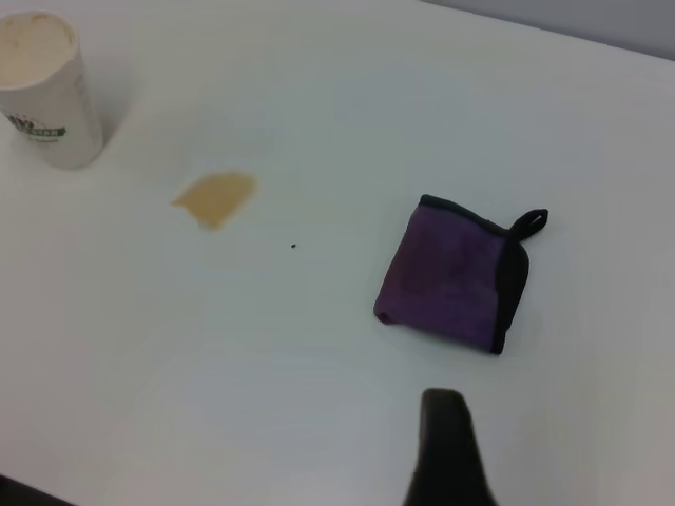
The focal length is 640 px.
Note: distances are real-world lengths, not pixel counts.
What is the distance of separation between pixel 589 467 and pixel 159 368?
0.316m

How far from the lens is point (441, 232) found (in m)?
0.513

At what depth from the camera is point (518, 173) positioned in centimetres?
57.4

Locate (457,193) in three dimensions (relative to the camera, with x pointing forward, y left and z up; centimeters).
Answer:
(56.3, -11.0, 5.7)

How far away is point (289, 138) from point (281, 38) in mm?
131

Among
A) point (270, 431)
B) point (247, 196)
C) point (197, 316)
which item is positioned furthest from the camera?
point (247, 196)

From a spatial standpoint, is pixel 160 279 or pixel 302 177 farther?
pixel 302 177

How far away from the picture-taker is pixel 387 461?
45.2 cm

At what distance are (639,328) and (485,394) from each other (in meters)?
0.135

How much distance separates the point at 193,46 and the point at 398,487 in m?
0.465

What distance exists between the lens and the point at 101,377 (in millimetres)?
483

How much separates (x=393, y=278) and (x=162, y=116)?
278mm

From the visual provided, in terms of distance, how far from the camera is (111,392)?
0.477 m

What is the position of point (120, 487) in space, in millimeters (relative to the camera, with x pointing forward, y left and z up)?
(445, 145, -158)

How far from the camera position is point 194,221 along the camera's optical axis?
1.805 feet

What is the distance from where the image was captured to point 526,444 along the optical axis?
457 millimetres

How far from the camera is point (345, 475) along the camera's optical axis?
44.7 centimetres

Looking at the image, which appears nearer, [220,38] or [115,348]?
[115,348]

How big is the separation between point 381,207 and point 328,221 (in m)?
0.048

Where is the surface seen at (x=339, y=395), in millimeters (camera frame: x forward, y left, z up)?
(475, -5, -102)

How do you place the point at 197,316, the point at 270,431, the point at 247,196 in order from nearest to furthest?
the point at 270,431 < the point at 197,316 < the point at 247,196

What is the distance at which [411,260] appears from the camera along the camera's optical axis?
0.506 metres

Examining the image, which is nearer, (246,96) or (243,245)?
(243,245)
